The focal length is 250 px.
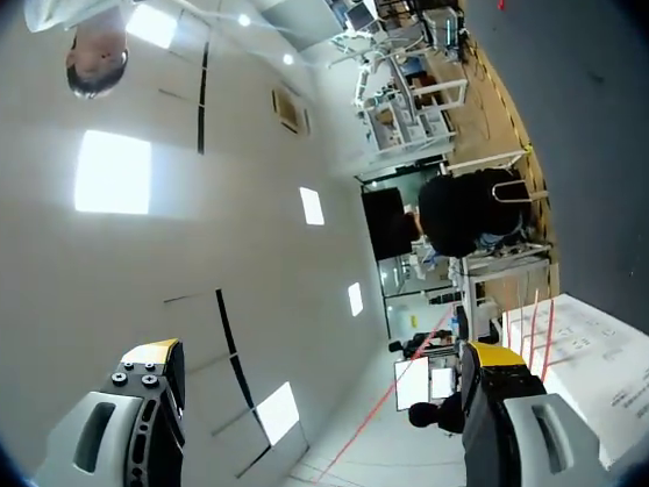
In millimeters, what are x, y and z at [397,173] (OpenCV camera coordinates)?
(1653, -1582, 5256)

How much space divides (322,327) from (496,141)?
3.275 metres

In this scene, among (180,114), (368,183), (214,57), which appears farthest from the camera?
(368,183)

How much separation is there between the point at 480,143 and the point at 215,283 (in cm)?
326.9

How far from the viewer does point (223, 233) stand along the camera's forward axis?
214.1 cm

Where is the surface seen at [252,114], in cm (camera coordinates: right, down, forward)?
(-94.5, -170.2, 282.6)

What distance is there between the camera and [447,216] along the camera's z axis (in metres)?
1.152

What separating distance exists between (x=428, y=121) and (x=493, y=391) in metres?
4.668

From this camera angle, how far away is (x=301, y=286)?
318.4 cm

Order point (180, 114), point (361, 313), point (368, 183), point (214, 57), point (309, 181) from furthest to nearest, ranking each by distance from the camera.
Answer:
point (368, 183)
point (361, 313)
point (309, 181)
point (214, 57)
point (180, 114)

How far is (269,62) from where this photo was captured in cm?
335.0

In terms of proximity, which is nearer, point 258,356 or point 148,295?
point 148,295

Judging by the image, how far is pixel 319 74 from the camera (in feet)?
15.254

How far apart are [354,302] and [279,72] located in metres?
4.605

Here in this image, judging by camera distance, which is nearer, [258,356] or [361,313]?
[258,356]

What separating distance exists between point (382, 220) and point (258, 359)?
1790mm

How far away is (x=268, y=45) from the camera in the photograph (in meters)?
3.400

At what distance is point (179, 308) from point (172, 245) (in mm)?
476

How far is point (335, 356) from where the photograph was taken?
11.957 feet

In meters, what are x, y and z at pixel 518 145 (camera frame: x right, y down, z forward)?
(1.558, -0.777, 1.395)

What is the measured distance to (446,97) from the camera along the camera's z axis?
301.3cm

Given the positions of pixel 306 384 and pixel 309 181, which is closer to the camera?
pixel 306 384

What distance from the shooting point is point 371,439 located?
2404 mm
